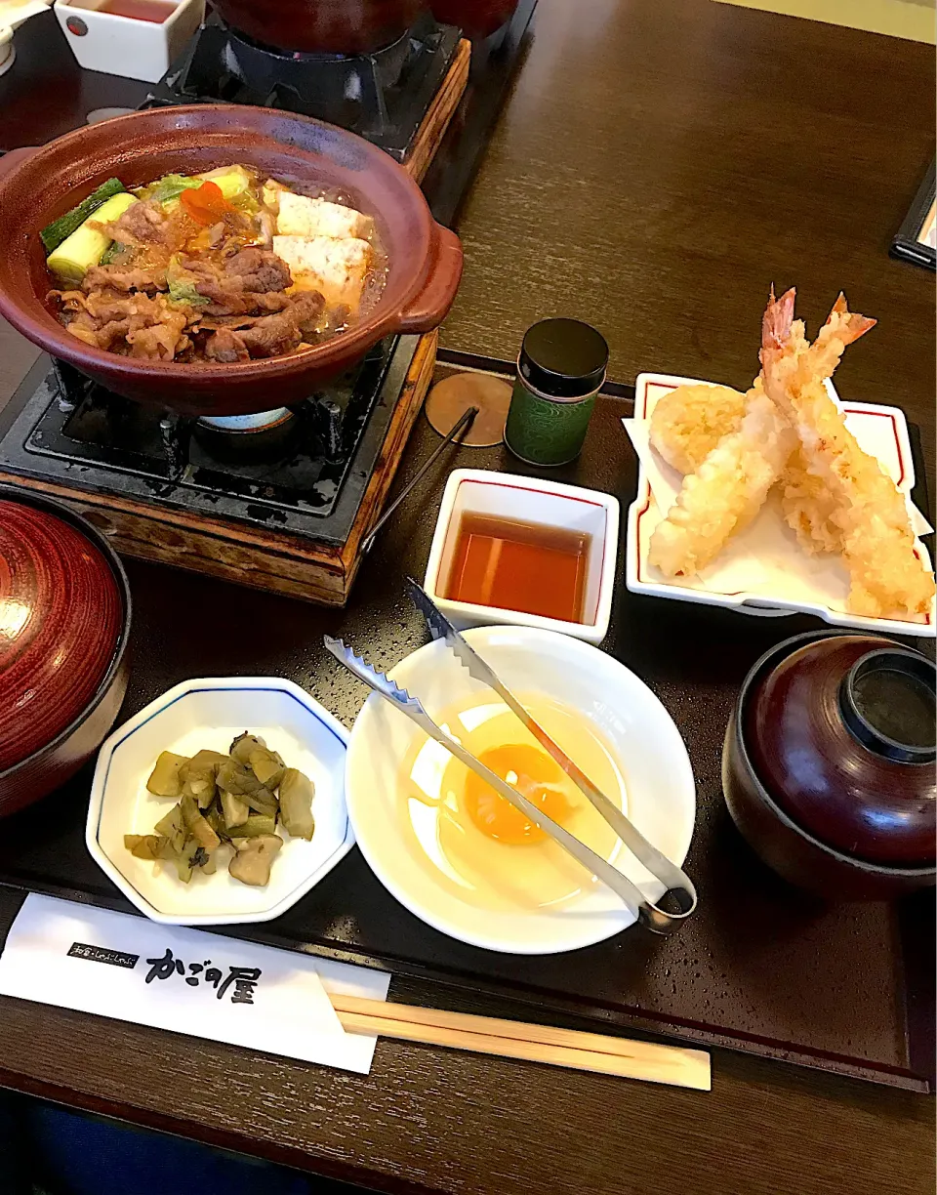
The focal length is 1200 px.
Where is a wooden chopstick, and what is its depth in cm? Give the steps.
Position in the image: (526, 1042)
Endpoints: (336, 1009), (709, 1071)
Apparent span = √((709 − 336)² + (1071 − 1009)²) = 378 px
Actual span ≈ 12.8 cm
Depth = focal length × actual span / apparent span = 1200 × 12.8 / 378 = 40.6 cm
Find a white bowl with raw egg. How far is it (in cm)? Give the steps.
Position in the image: (486, 832)
Endpoints: (352, 825), (685, 756)
Apparent span = √((685 − 352)² + (825 − 756)²) = 340 px
Actual span ≈ 12.3 cm
Depth = focal length × actual span / apparent span = 1200 × 12.3 / 340 = 43.4 cm
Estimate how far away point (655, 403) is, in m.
0.536
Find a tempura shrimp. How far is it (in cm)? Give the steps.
Position in the image: (724, 489)
Endpoints: (665, 575), (777, 412)
Apparent span = √((777 − 665)² + (575 − 412)²) = 198 px
Actual span ≈ 8.0 cm
Depth = focal length × actual span / apparent span = 1200 × 8.0 / 198 = 48.5 cm
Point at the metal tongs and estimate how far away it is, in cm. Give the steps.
Position in the image: (519, 800)
Endpoints: (325, 638), (684, 918)
Apparent span = √((684 − 325)² + (918 − 638)²) = 455 px
Actual span ≈ 15.6 cm
Depth = focal length × actual span / apparent span = 1200 × 15.6 / 455 = 41.1 cm
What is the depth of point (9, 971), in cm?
40.4
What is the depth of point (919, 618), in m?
0.479
